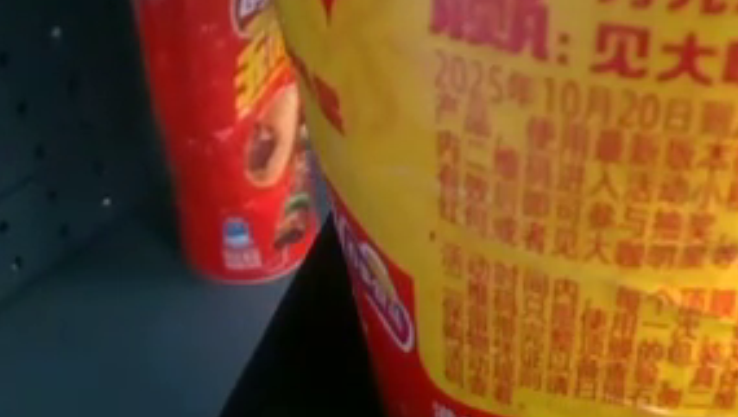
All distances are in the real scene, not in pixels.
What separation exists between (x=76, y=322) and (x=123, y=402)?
1.85 inches

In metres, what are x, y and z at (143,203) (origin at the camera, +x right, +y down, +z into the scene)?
(-0.107, -0.003, 0.438)

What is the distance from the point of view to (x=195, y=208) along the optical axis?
14.59 inches

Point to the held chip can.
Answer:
[721, 203]

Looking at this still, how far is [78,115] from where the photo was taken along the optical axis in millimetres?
378

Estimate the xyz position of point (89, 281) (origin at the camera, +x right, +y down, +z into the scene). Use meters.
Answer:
(-0.122, 0.032, 0.407)

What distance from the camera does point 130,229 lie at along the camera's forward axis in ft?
1.408

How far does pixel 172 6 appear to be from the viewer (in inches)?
11.82

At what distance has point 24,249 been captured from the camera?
15.24 inches

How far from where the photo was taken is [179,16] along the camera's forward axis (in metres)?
0.302

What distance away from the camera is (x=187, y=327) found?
1.291 ft

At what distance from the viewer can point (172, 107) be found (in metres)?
0.333
